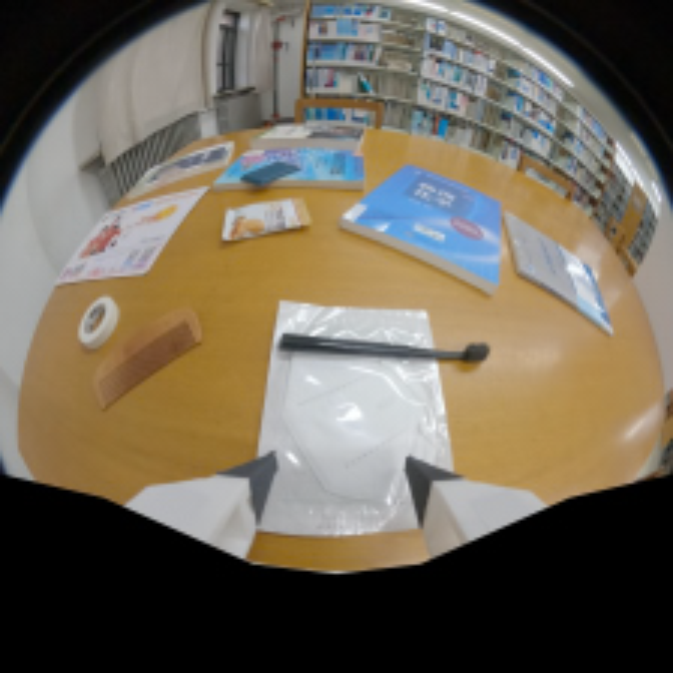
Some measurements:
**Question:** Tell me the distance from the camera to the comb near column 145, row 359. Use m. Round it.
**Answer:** 0.20 m.

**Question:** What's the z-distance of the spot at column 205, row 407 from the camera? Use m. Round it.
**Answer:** 0.18 m.

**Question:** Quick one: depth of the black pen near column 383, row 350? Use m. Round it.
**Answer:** 0.21 m.

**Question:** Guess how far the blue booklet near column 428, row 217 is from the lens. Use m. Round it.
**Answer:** 0.32 m.

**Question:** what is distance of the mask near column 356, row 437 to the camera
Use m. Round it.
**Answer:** 0.17 m.

